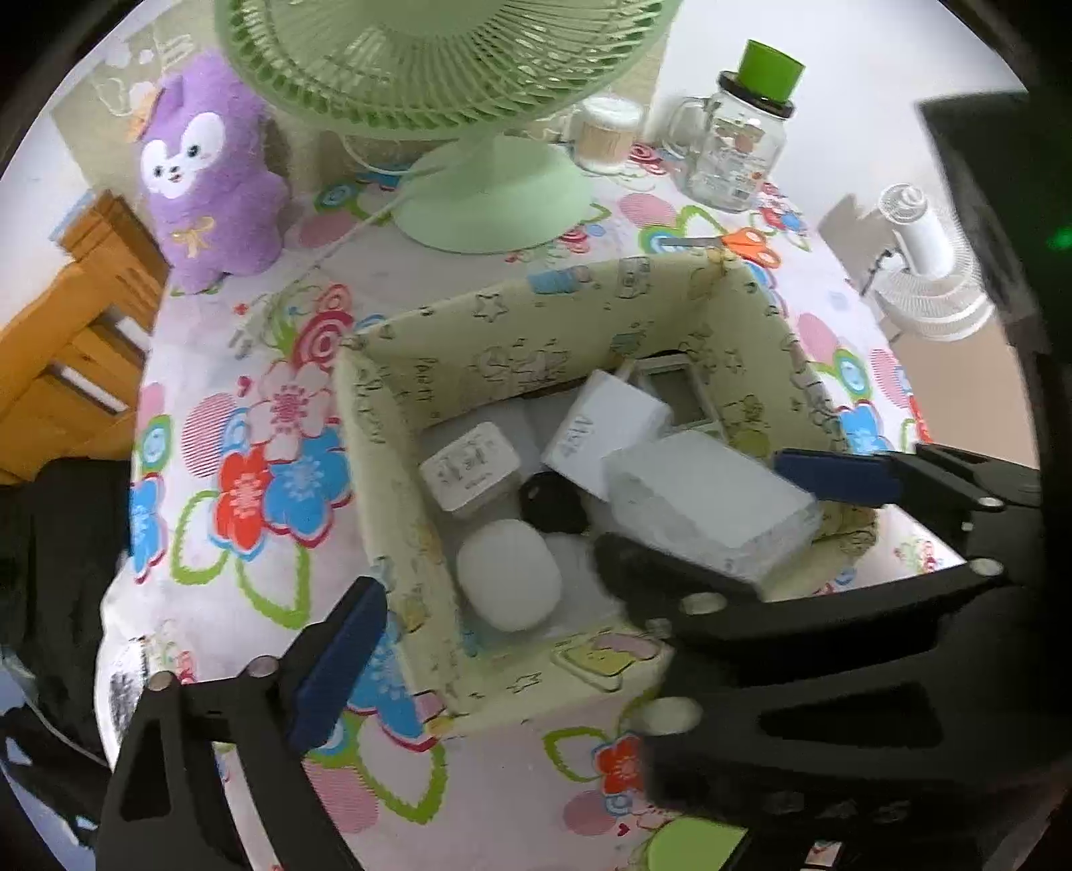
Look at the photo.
Pushing the jar from its right side in the image, would it travel toward the middle or the edge of the photo?
the middle
After mirroring the image top-to-bottom, which would appear higher, the remote or the jar?
the remote
If this image were mirrored left-to-right, would the jar then be to the right or left of the green fan?
left
